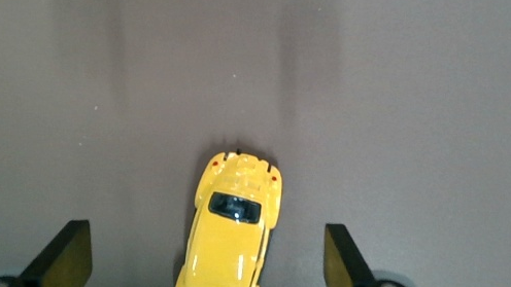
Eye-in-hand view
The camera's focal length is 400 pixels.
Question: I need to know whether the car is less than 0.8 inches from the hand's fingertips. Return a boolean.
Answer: False

